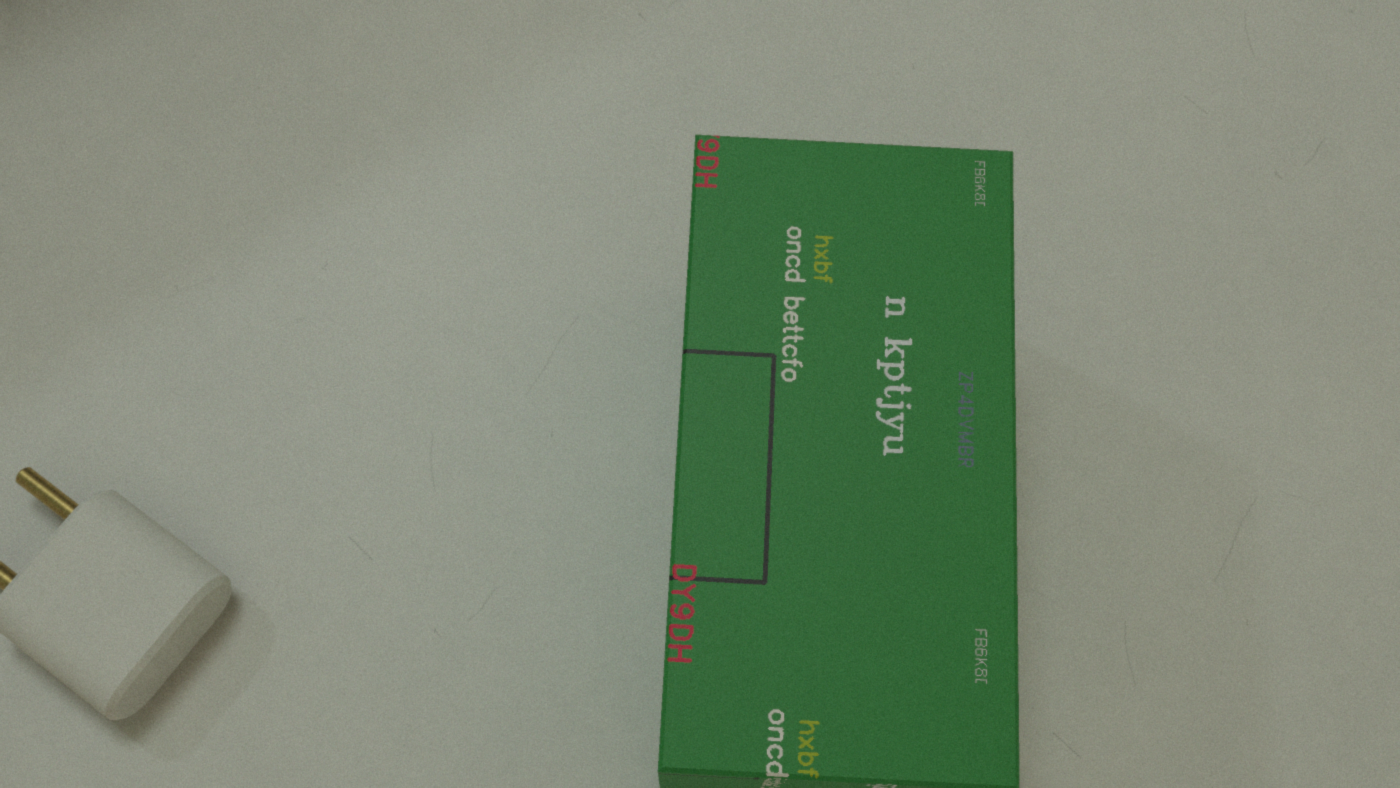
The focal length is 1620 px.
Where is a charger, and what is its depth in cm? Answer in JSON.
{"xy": [108, 599], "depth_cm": 33.6}
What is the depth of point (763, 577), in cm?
27.9
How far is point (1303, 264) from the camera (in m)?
0.383
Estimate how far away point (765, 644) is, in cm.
27.5
